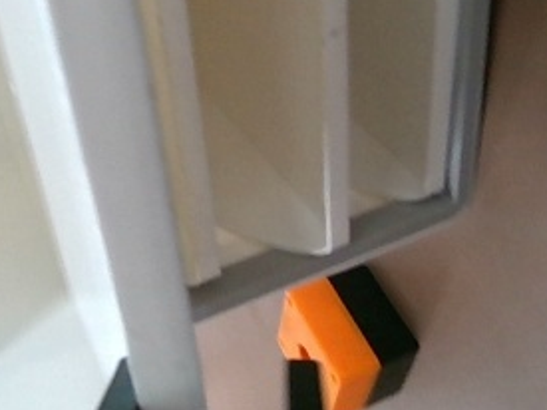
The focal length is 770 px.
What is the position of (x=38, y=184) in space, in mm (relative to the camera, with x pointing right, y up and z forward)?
(-125, 11, 410)

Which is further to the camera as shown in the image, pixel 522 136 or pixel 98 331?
pixel 522 136

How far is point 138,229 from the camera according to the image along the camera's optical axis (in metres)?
0.125

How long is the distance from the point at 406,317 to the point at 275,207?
7.30 inches

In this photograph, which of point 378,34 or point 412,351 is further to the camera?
point 412,351

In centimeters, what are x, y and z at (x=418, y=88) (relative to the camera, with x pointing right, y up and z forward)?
(7.4, 5.9, 38.9)

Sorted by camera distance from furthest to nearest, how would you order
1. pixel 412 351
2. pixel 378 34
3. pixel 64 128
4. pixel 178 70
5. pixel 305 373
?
pixel 412 351
pixel 378 34
pixel 178 70
pixel 305 373
pixel 64 128

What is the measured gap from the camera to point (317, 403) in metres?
0.147

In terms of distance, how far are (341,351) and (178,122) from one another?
0.873ft

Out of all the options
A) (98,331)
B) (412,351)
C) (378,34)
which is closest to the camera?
(98,331)

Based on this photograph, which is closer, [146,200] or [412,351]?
[146,200]

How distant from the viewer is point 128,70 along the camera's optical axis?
0.110 meters

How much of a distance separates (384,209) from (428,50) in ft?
0.295

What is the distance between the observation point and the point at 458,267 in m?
0.459

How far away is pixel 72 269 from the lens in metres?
0.368

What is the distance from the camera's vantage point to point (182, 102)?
31.8 cm

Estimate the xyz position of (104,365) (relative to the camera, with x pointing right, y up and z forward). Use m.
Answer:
(-0.074, -0.070, 0.344)

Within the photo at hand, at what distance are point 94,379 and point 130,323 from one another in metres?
0.231

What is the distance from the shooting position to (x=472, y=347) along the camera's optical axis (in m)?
0.473

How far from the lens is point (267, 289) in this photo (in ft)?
1.298

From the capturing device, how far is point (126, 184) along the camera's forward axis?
120mm

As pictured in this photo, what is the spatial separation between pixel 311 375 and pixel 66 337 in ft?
0.776

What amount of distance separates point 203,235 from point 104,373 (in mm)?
76
